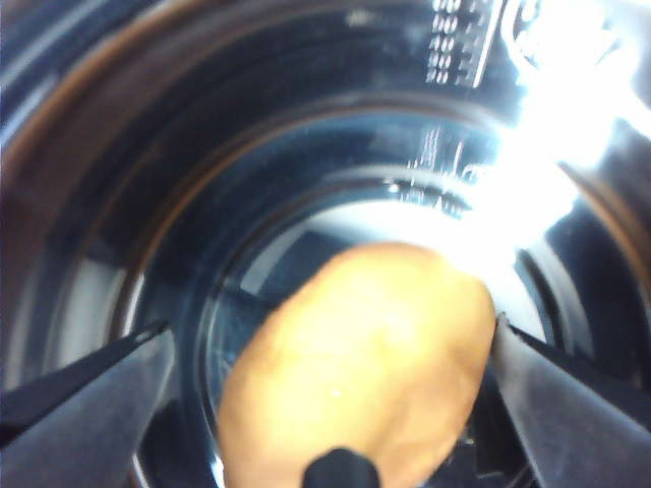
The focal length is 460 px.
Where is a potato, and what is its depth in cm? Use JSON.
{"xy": [356, 360], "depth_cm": 10.0}
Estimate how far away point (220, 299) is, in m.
0.185
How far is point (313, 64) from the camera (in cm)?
13.4
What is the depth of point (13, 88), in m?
0.114
